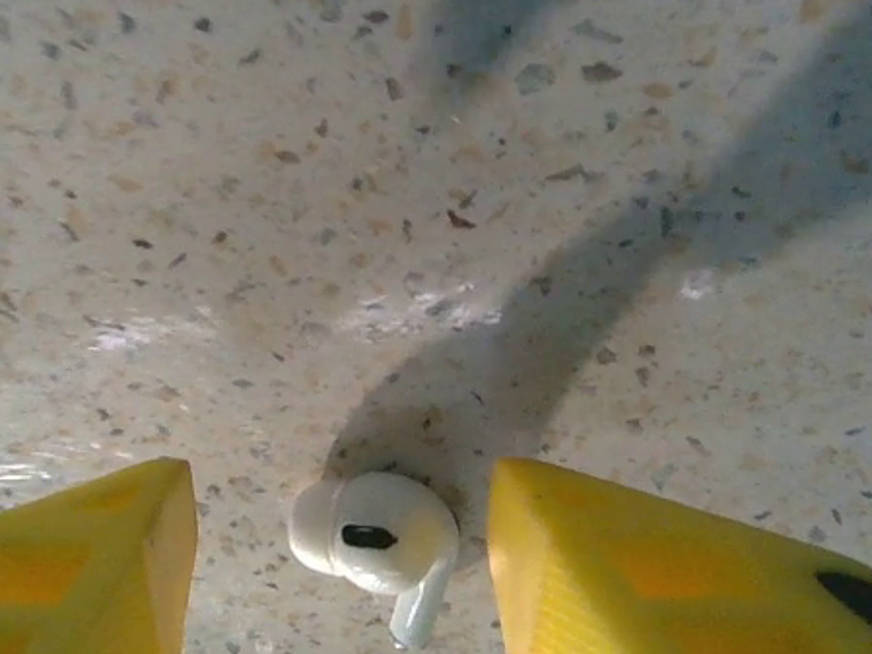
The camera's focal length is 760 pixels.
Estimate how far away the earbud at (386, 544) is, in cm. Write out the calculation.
Physical size ≈ 2.3 cm
Edges: (315, 483), (443, 593)
Size in pixels = √((443 - 315)² + (593 - 483)²) = 169 px
Depth = focal length · physical size / size in pixels = 760 · 2.3 / 169 = 10.3 cm
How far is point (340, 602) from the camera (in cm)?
12.3
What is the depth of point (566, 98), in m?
0.080
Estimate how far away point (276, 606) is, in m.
0.126
